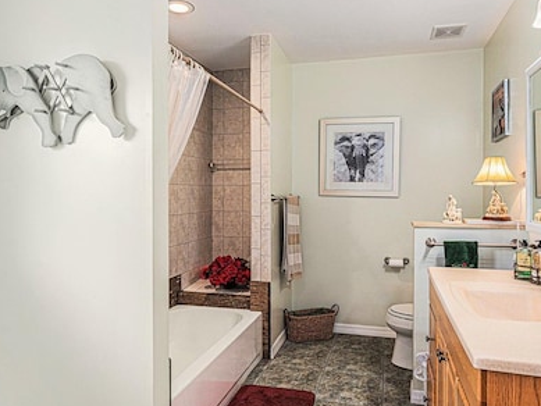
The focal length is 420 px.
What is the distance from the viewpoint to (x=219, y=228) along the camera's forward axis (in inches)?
164

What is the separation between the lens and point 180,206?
3567 millimetres

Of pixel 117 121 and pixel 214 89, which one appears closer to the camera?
pixel 117 121

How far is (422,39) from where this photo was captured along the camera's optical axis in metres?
3.21

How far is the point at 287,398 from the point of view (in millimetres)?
2632

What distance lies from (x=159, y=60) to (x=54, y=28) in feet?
1.56

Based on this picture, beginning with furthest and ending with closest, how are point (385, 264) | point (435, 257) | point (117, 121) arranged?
point (385, 264), point (435, 257), point (117, 121)

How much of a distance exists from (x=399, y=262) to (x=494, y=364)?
274 centimetres

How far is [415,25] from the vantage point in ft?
9.62

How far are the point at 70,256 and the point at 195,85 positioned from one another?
1.13 meters

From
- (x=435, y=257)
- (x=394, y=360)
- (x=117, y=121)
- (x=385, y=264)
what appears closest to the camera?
(x=117, y=121)

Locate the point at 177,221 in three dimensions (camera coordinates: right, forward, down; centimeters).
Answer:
(-77, 354, 15)

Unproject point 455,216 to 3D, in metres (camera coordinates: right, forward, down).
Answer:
(1.21, 2.69, 0.08)

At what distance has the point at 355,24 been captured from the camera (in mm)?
2928

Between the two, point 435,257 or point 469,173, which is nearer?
point 435,257

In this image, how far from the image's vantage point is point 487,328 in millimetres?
1191

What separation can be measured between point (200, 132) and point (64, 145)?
2231 mm

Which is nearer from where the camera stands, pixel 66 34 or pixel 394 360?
pixel 66 34

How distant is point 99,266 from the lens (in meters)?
1.73

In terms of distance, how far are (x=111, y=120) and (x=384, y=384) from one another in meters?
2.38

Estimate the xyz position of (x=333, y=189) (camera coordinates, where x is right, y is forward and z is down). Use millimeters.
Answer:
(584, 3855, -127)

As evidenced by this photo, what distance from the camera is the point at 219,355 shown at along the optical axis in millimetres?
2436

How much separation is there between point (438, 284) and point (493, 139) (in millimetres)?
1762
